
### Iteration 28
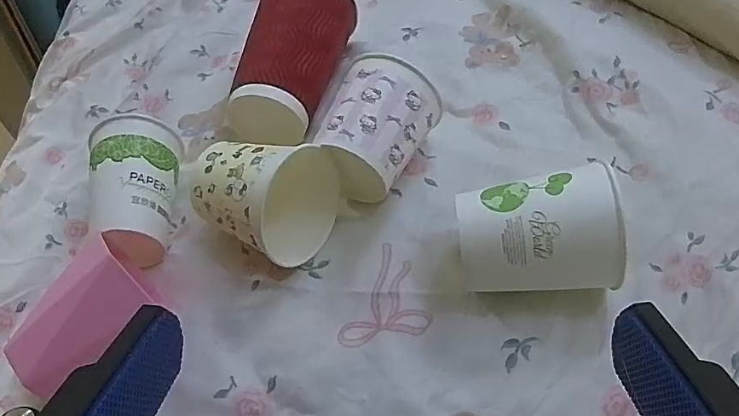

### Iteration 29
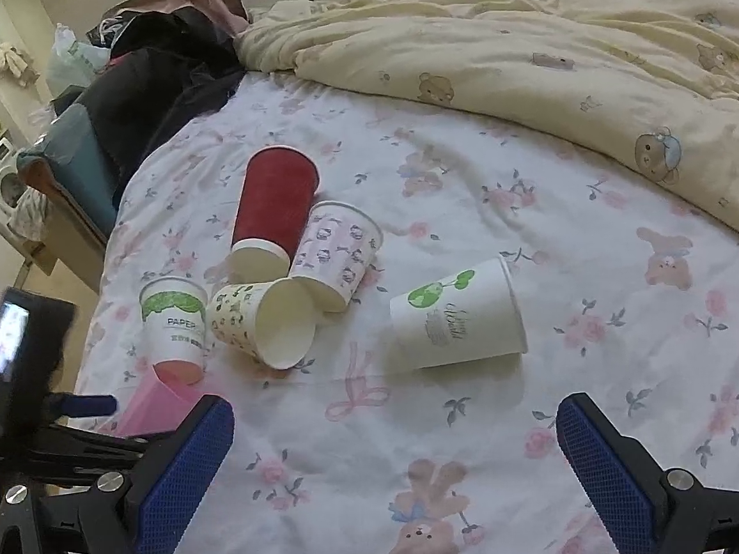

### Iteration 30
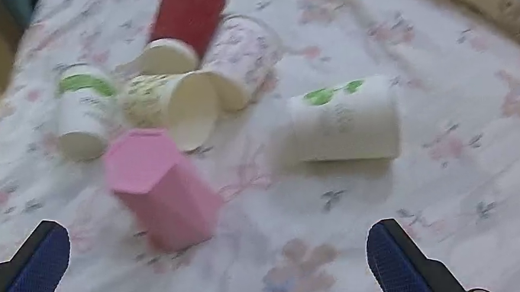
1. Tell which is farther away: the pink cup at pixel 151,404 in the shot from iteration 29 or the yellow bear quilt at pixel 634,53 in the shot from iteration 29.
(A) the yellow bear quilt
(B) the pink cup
A
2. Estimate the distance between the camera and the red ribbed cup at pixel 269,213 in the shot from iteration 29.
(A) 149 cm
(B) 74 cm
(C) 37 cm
C
